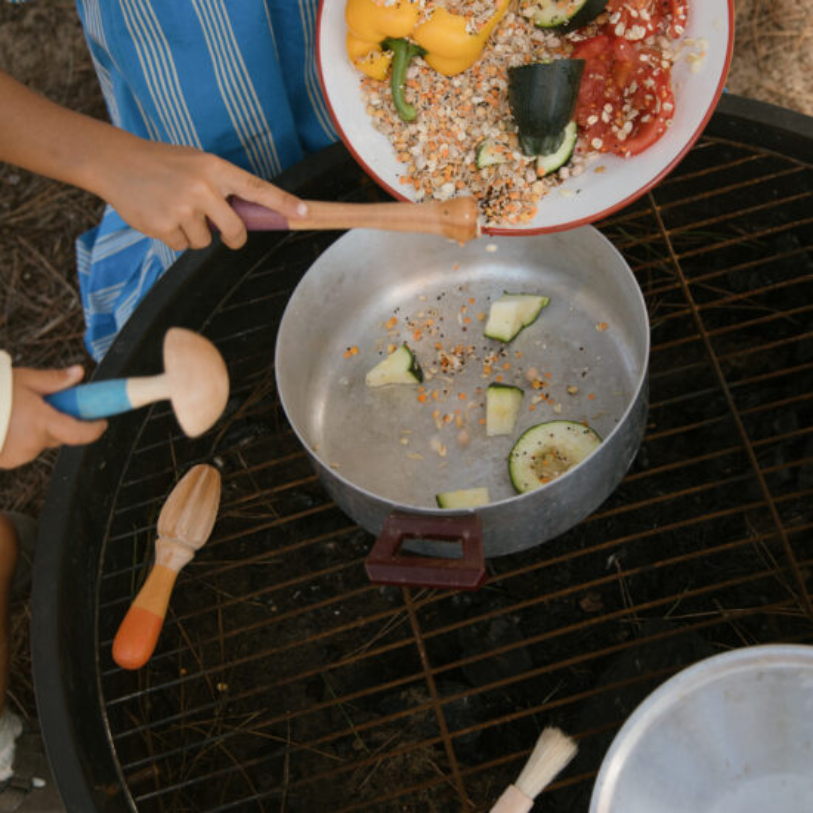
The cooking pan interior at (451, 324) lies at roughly 90 cm from the camera.
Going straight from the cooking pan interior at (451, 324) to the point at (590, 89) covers 19 cm.
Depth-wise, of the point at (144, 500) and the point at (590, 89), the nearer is the point at (590, 89).
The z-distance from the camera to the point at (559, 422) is 83 cm.
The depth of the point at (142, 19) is 82 cm.
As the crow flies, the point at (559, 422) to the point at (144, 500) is 28 cm.
